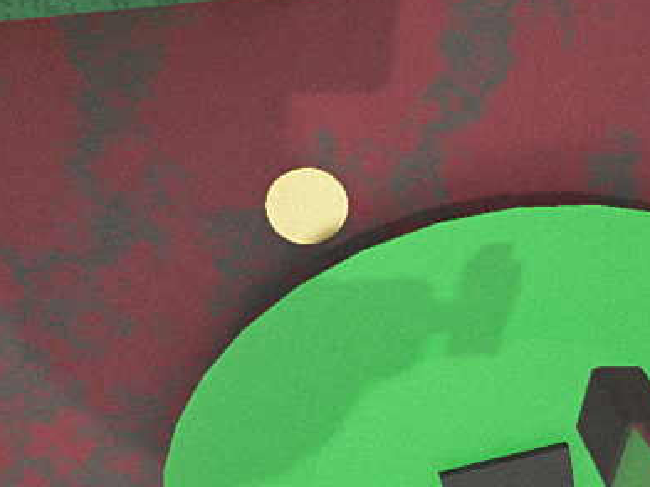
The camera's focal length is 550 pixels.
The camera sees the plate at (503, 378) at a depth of 195 millimetres.
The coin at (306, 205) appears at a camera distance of 167 millimetres.
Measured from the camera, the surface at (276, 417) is 192 millimetres away.
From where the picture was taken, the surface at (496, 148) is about 162 millimetres away.
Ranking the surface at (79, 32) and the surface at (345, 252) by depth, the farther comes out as the surface at (345, 252).
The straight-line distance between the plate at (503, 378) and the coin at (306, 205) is 96 millimetres.
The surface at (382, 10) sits 145 millimetres from the camera.
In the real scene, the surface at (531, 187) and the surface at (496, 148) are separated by 18 millimetres, point to point.
